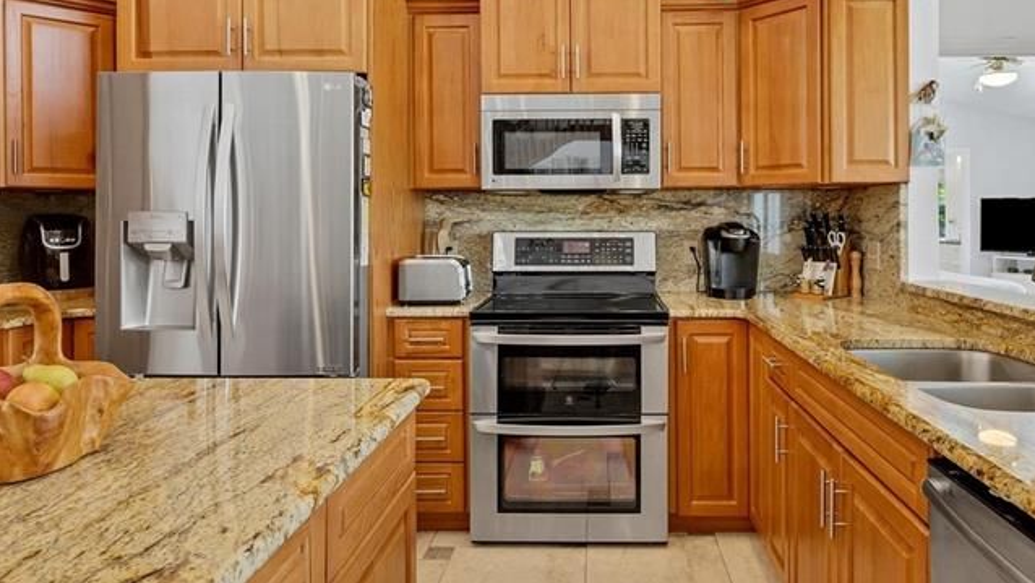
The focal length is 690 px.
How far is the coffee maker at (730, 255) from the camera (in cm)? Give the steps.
Endpoints: (730, 221), (730, 300)
True size ~ 34.8 cm
Size in the image = 300 - 221 = 79 px
Depth = focal length * true size / size in the image = 690 * 34.8 / 79 = 303.9 cm
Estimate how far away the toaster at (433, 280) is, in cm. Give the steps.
Endpoints: (395, 280), (471, 280)
True size ~ 32.3 cm
Size in the image = 471 - 395 = 76 px
Depth = focal length * true size / size in the image = 690 * 32.3 / 76 = 293.2 cm
